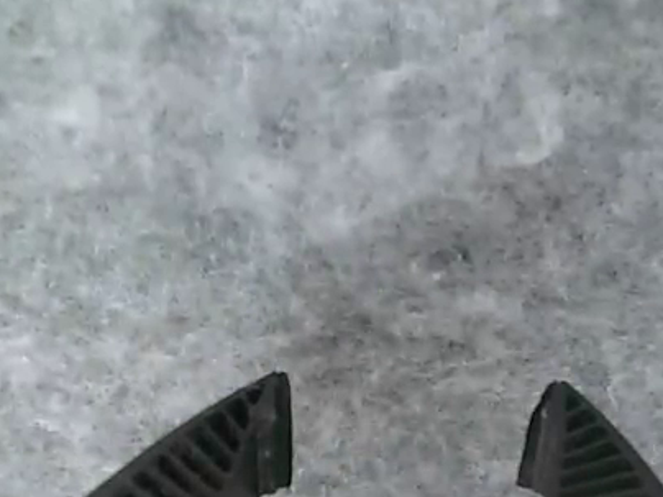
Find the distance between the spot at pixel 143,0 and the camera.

About 13 centimeters.

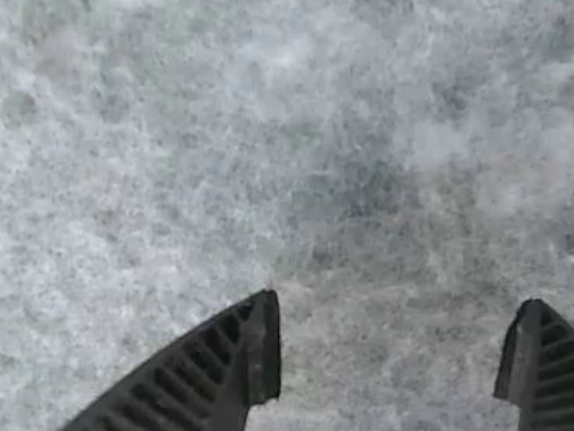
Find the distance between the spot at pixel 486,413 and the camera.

About 15 centimeters.

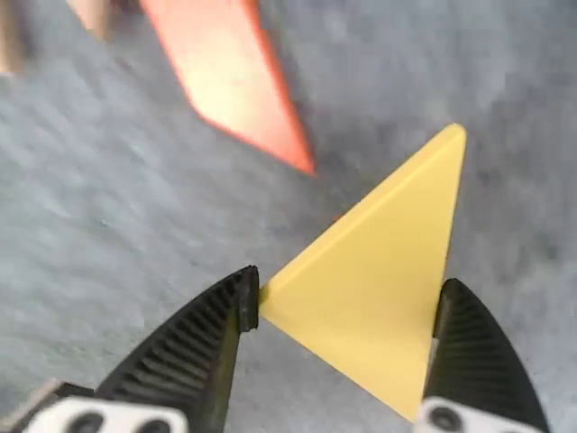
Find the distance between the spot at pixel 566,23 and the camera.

About 11 centimeters.

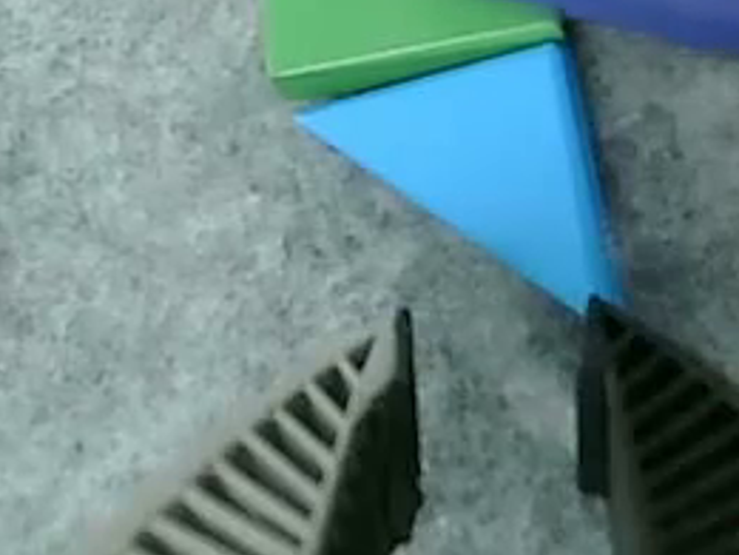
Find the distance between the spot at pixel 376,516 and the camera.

About 11 centimeters.

